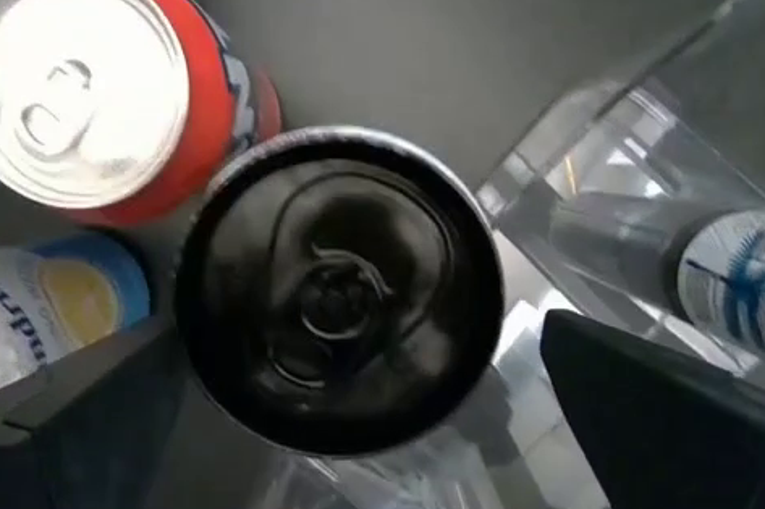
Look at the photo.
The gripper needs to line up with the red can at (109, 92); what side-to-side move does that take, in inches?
Around 2.2 inches to the left.
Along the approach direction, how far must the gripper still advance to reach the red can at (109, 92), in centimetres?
2.4 centimetres ahead.
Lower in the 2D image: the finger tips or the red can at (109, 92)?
In the 2D image, the finger tips appear lower than the red can at (109, 92).
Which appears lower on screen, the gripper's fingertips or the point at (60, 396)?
In the picture, the point at (60, 396) appears lower than the gripper's fingertips.
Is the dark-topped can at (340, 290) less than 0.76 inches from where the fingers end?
Yes
